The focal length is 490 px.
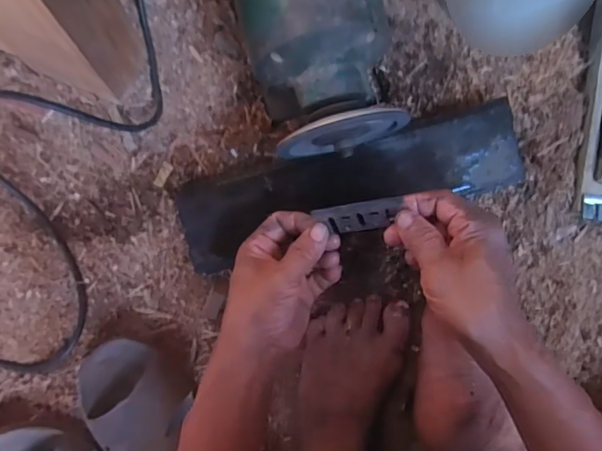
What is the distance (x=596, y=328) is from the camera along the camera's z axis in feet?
1.836

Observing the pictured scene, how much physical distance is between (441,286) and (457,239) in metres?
0.041

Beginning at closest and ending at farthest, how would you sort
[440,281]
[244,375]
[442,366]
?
1. [440,281]
2. [244,375]
3. [442,366]

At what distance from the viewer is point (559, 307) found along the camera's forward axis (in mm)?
554

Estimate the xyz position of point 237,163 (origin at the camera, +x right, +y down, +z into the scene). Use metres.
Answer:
(-0.070, -0.069, 0.554)

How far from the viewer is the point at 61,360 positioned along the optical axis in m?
0.574

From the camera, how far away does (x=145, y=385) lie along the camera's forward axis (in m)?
0.534

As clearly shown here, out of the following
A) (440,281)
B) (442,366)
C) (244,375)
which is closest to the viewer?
(440,281)

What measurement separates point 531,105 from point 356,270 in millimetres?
291

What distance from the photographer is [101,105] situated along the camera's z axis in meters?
0.556

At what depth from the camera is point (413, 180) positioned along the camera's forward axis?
52.8 centimetres

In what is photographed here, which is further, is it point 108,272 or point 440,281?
point 108,272

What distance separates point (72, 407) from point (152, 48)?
0.412 meters

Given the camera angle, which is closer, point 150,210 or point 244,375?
point 244,375

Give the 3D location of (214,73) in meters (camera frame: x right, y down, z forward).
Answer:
(-0.097, -0.173, 0.561)

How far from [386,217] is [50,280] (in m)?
0.393

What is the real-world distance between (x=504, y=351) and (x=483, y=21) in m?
0.404

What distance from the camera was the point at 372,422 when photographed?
52.0cm

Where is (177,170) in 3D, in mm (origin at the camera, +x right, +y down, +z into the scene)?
(-136, -62, 555)

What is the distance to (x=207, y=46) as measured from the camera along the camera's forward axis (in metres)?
0.557

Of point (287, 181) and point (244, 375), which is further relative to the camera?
point (287, 181)

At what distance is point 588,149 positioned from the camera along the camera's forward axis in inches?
21.55

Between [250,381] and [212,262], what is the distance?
6.45 inches
